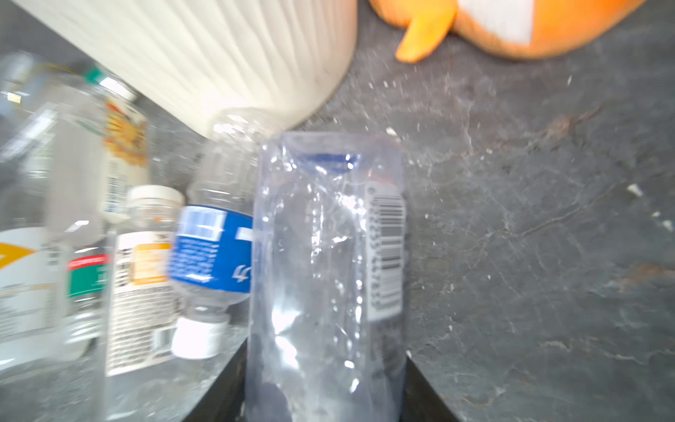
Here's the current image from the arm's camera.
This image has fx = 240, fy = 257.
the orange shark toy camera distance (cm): 14.8
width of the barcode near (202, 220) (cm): 1.9
